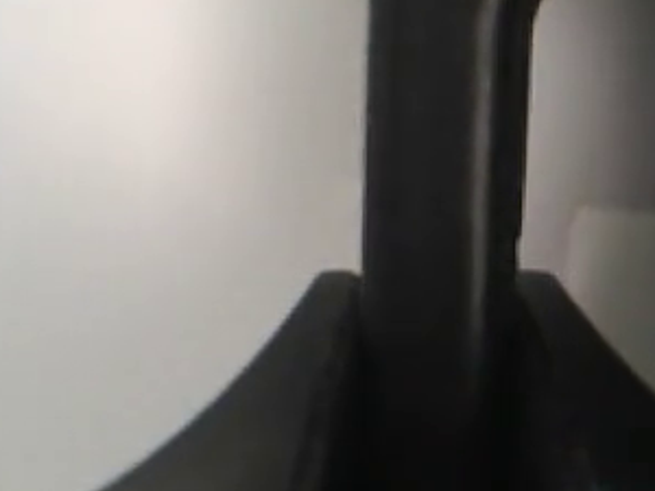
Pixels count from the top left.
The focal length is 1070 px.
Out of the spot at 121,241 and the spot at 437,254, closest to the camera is the spot at 437,254.
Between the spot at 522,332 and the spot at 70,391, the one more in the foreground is the spot at 522,332.
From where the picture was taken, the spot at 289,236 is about 15 centimetres away.
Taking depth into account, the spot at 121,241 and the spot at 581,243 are 7 centimetres apart.
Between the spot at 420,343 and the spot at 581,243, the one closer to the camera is the spot at 420,343.
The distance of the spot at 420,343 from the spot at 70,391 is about 8 centimetres.
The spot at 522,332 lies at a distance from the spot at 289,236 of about 6 centimetres.
